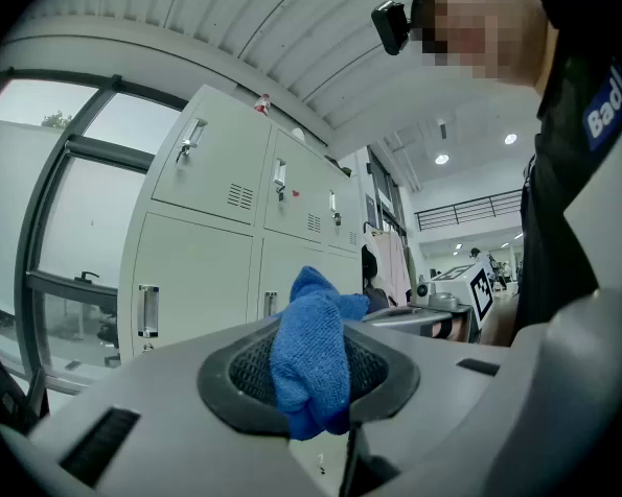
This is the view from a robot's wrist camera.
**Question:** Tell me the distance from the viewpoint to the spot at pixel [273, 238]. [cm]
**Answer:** 46.5 cm.

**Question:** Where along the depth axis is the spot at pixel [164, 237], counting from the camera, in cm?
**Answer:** 26.0 cm.

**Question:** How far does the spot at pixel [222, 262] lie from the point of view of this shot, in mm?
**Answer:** 349 mm.

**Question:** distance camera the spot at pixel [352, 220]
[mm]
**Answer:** 838 mm.

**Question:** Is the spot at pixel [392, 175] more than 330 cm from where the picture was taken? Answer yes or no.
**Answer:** Yes.

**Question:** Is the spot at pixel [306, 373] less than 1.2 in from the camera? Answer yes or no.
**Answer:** No.

